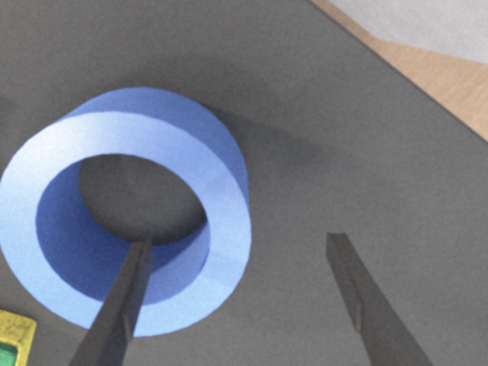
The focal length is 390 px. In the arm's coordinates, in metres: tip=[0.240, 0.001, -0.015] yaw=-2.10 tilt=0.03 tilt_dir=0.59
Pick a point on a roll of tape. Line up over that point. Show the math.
Roll of tape: pixel (92, 255)
Spot straight below the gripper: (238, 236)
Offset right in the image ≈ -0.077 m
Offset up in the image ≈ -0.024 m
Image right, in the arm's axes = (cos(yaw), sin(yaw)) = (cos(-2.10), sin(-2.10)) = (-0.505, -0.863)
Image up, in the arm's axes = (-sin(yaw), cos(yaw)) = (0.863, -0.505)
Move = offset right × image right + offset up × image up = -0.077 × (-0.505, -0.863) + (-0.024) × (0.863, -0.505) = (0.018, 0.079) m
Target = tip + move = (0.240, 0.001) + (0.018, 0.079) = (0.258, 0.080) m
Distance to move = √(0.018² + 0.079²) = 0.081 m
Lined up before the move (within 0.02 m)? 0.081 ≥ 0.02, so no
